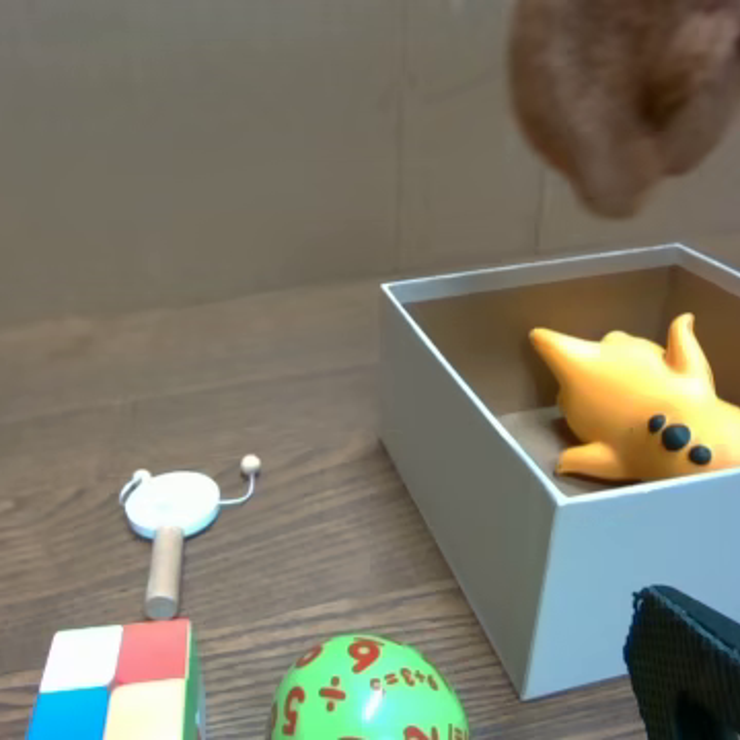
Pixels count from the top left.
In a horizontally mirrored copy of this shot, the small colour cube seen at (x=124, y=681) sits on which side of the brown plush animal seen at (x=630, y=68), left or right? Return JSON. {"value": "right"}
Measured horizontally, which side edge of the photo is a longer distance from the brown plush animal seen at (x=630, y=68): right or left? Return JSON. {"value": "left"}
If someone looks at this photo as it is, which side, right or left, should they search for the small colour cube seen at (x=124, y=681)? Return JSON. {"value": "left"}
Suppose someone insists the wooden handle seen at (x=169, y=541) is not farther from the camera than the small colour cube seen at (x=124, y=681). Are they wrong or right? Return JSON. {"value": "wrong"}
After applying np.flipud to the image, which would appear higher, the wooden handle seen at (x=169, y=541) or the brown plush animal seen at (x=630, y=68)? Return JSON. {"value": "the wooden handle"}
